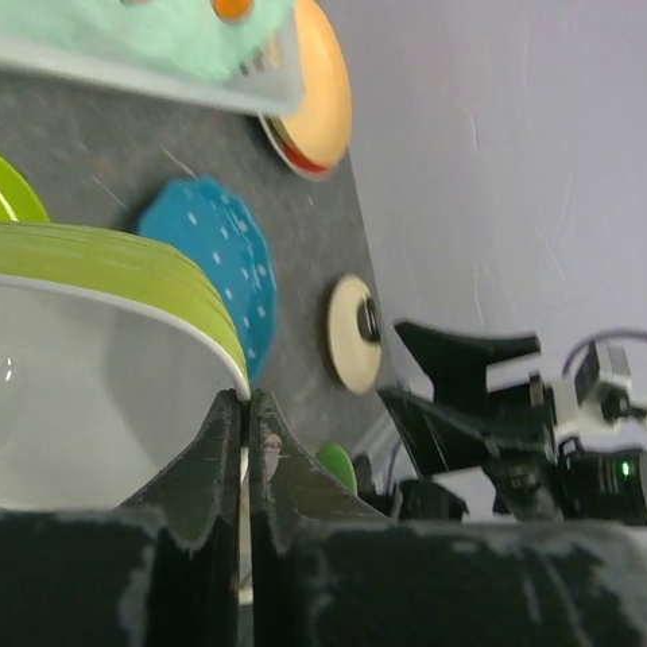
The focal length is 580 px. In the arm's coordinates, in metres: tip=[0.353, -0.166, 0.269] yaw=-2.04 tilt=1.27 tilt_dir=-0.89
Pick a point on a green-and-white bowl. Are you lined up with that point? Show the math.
Green-and-white bowl: pixel (23, 364)
Spot straight below the gripper: (110, 404)
Offset right in the image ≈ -0.018 m
Offset up in the image ≈ 0.012 m
Image right, in the arm's axes = (cos(yaw), sin(yaw)) = (cos(-2.04), sin(-2.04)) = (-0.452, -0.892)
Image up, in the arm's axes = (-sin(yaw), cos(yaw)) = (0.892, -0.452)
Move = offset right × image right + offset up × image up = -0.018 × (-0.452, -0.892) + 0.012 × (0.892, -0.452) = (0.019, 0.011) m
Goal = tip + move = (0.353, -0.166) + (0.019, 0.011) = (0.372, -0.155) m
Distance to move = √(0.019² + 0.011²) = 0.022 m
Lined up (within 0.02 m)? 0.022 ≥ 0.02, so no
